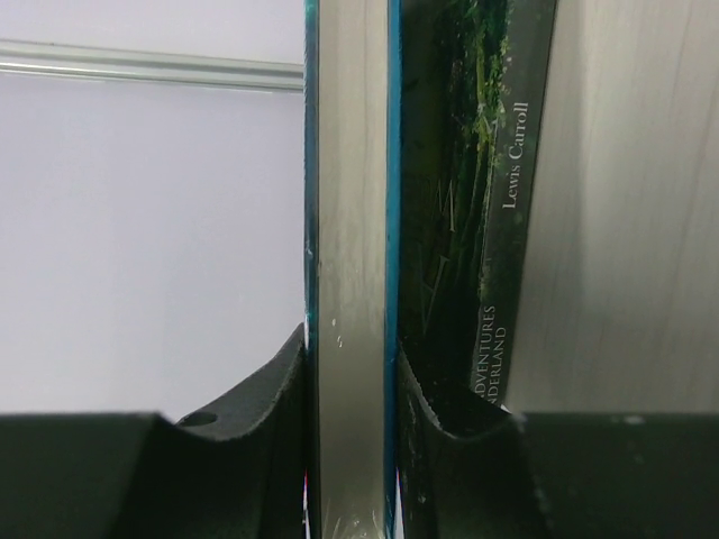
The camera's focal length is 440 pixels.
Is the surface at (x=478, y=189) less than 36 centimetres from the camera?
yes
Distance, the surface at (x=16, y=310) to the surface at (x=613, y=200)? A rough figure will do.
around 68 centimetres
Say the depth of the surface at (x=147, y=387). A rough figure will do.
around 60 centimetres
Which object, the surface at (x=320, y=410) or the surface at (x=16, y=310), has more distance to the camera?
the surface at (x=16, y=310)
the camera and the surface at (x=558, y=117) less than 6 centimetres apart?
no
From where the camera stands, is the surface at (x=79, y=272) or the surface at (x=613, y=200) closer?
the surface at (x=613, y=200)
